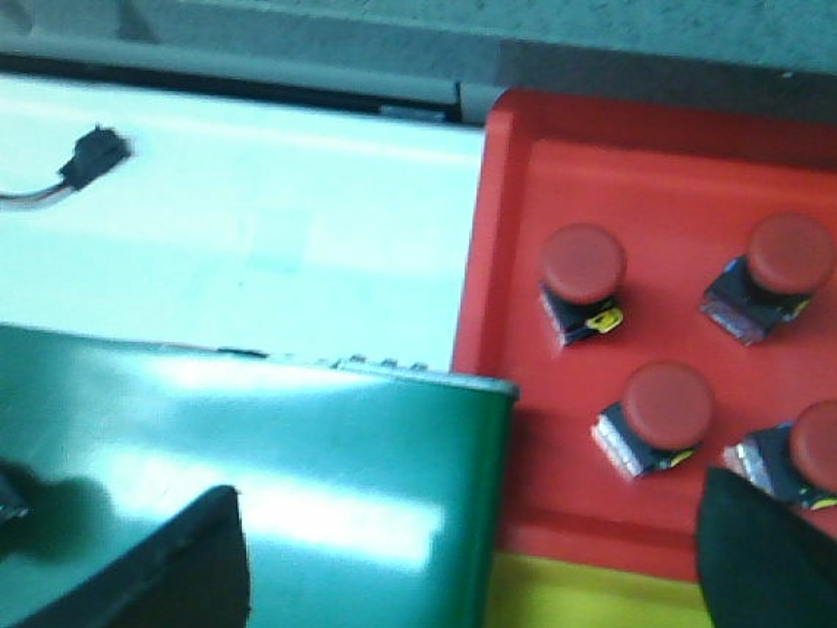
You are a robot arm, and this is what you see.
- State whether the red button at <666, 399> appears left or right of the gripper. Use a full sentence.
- To grasp the red button at <666, 399>, the jaws have to slide right.
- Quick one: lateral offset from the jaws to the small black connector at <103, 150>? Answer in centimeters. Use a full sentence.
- The TCP must translate sideways to align with the small black connector at <103, 150>, by 21.5 centimeters to the left.
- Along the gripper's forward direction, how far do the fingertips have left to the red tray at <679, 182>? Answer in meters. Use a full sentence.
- Ignoring sideways offset, the red tray at <679, 182> is ahead of the fingertips along the approach axis by 0.322 meters.
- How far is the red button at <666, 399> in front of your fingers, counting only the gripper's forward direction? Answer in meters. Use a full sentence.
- The forward distance from the fingertips along the gripper's axis to the red button at <666, 399> is 0.175 meters.
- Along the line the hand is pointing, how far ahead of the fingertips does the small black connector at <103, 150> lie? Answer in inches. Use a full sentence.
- Measured along the approach axis, the fingertips are short of the small black connector at <103, 150> by 13.2 inches.
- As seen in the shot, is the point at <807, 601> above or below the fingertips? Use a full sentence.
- In the shot, the point at <807, 601> is below the fingertips.
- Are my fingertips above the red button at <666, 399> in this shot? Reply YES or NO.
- NO.
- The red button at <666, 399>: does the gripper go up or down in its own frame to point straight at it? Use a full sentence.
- In the gripper's frame, pointing straight at the red button at <666, 399> requires the gripper to move down.
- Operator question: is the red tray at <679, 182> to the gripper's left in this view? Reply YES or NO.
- NO.
